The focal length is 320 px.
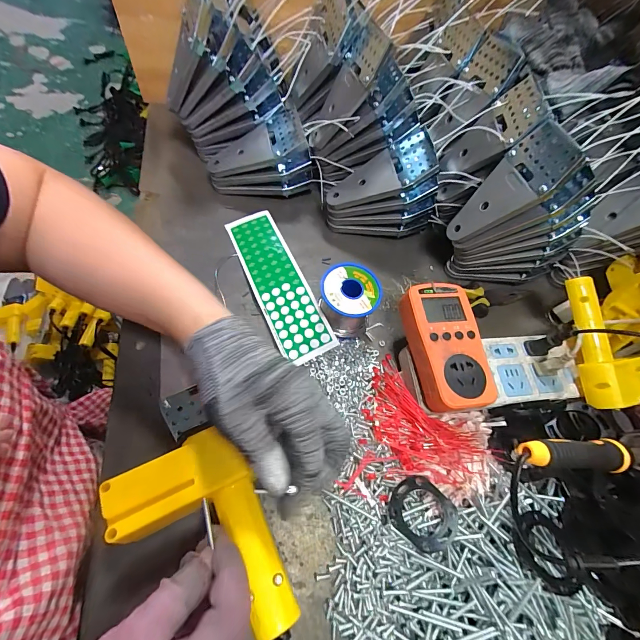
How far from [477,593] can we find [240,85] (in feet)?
1.895

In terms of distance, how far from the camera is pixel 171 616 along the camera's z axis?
184 millimetres

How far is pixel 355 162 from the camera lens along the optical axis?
0.444 m

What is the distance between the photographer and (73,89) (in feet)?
6.233

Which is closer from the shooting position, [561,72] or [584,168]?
[584,168]

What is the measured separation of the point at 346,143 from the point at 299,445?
37.3 centimetres

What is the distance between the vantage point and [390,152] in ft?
1.343

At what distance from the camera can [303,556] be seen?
0.918ft

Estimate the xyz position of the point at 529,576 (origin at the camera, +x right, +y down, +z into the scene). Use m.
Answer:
(0.173, 0.212, 0.266)

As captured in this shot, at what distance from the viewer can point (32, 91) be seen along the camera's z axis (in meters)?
1.880

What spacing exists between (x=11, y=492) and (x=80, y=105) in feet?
7.783

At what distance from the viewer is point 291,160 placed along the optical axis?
427 mm

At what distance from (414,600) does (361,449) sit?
0.406ft

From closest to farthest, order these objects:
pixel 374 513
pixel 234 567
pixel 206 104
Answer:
pixel 234 567, pixel 374 513, pixel 206 104

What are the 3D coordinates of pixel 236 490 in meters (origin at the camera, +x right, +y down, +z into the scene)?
(-0.066, 0.134, 0.253)

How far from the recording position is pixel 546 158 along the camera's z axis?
322 millimetres

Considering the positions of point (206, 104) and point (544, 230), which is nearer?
point (544, 230)

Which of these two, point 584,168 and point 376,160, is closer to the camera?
point 584,168

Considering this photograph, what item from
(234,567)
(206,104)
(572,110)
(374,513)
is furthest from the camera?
(206,104)

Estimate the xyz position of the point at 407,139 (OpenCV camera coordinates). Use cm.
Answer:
(11.2, -23.0, 41.1)

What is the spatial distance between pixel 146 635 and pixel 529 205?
17.70 inches

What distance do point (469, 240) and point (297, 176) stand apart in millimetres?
239

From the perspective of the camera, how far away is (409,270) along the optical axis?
1.480 feet
